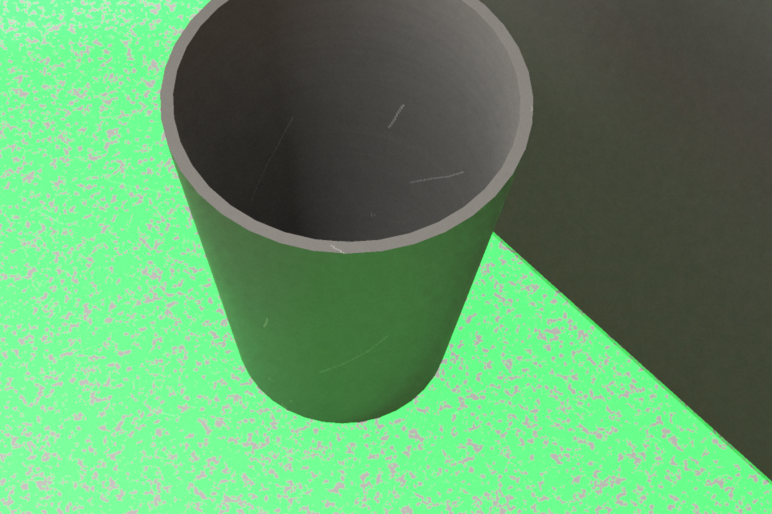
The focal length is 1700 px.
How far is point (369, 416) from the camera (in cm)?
47.1
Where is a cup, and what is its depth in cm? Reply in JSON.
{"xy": [345, 168], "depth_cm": 47.5}
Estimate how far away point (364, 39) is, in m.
0.436
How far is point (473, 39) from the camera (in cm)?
41.6
